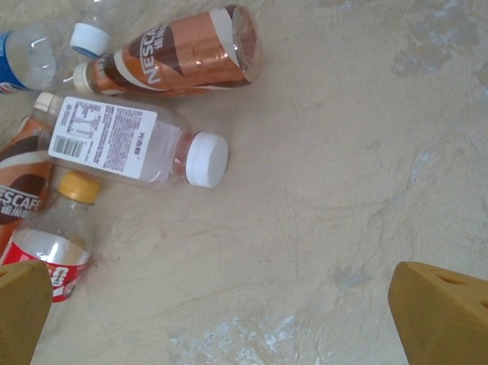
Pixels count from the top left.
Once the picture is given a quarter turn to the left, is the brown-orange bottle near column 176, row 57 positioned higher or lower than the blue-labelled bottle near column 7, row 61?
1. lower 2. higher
2

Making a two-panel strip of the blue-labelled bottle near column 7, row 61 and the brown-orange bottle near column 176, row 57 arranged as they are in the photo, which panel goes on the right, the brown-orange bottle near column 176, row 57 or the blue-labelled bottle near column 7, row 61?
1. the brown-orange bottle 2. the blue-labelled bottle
1

